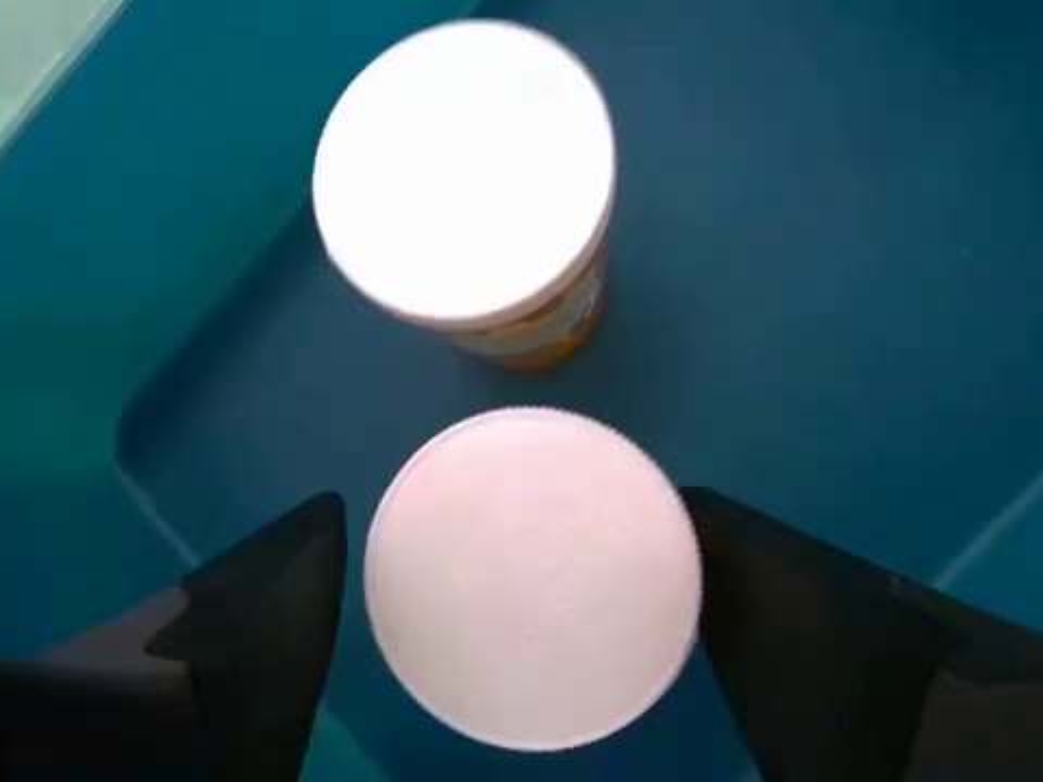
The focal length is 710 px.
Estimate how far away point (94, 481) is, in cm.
18.0
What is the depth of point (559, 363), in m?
0.17
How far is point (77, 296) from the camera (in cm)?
15.5
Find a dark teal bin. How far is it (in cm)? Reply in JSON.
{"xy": [870, 259], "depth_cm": 15.5}
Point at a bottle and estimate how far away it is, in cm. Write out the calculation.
Position in the image: (533, 570)
Edges: (363, 579), (698, 579)
Size in the image = 698 − 363 = 335 px
True size ≈ 4.6 cm
Depth = focal length × true size ÷ size in the image = 710 × 4.6 ÷ 335 = 9.7 cm
